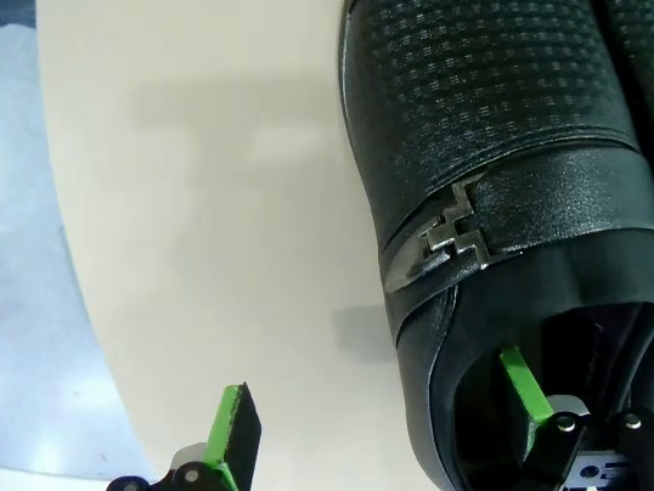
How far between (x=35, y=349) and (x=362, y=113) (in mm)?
1417

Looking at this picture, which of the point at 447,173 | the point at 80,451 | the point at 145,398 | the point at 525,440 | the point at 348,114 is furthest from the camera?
the point at 80,451

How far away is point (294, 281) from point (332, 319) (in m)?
0.025

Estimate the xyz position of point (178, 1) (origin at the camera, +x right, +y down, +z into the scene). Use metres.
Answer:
(-0.058, -0.094, 0.145)

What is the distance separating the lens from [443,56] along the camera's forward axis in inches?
4.47

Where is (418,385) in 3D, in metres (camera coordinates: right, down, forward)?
(0.026, 0.041, 0.121)

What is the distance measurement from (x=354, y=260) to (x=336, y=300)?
2.0 centimetres

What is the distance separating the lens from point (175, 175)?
167 millimetres

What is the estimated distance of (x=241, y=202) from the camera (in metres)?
0.172

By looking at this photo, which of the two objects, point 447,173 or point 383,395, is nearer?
point 447,173

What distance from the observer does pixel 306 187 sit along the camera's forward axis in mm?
172

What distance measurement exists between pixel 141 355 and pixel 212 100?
0.121 metres

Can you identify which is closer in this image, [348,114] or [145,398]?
[348,114]

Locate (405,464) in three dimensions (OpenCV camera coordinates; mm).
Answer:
(44, 125, 226)

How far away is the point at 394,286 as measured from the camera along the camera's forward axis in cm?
12.8

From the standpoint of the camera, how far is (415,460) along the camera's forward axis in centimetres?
22.5

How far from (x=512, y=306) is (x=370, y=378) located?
11.9cm

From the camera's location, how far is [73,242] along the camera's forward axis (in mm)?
173

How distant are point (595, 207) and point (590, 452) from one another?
0.058 metres

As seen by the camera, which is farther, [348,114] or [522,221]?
[348,114]

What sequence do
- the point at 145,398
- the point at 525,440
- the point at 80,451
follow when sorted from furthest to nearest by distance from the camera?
the point at 80,451 → the point at 145,398 → the point at 525,440

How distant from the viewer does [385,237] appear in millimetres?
134

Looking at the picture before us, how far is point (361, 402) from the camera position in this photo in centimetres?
20.8
